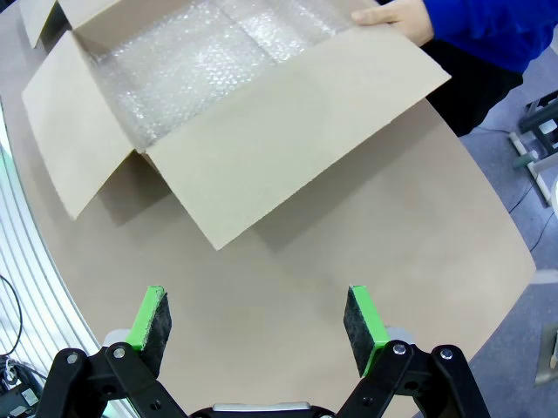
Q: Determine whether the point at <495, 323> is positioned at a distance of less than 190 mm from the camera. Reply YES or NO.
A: NO
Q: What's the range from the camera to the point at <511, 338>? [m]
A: 1.185 m
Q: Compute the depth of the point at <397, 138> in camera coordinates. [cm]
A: 42.4 cm
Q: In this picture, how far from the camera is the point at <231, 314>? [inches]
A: 14.4 in
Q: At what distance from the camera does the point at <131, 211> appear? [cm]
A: 38.1 cm
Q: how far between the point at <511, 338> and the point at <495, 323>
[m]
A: 1.229 m
